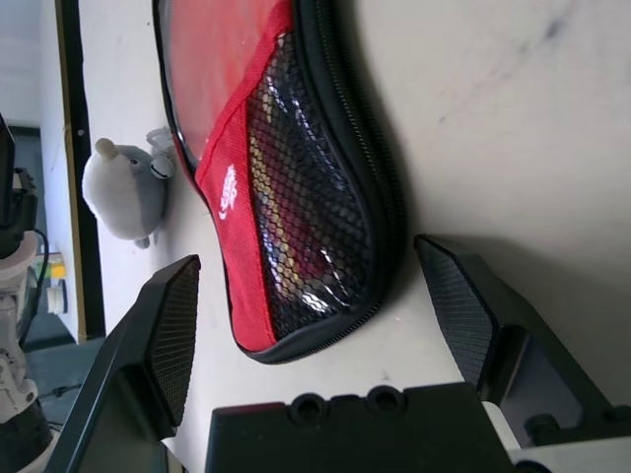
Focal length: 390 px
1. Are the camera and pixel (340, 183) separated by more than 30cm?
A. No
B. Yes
A. No
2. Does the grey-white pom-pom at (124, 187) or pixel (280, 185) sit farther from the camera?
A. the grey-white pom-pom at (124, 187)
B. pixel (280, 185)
A. the grey-white pom-pom at (124, 187)
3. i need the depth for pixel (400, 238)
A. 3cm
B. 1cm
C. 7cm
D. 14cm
D. 14cm
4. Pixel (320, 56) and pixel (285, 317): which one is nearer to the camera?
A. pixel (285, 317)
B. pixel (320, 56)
B. pixel (320, 56)
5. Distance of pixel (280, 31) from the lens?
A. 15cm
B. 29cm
A. 15cm
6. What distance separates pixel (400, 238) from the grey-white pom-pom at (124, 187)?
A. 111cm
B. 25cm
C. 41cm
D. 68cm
B. 25cm
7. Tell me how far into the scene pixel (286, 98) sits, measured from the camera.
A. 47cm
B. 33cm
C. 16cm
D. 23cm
C. 16cm
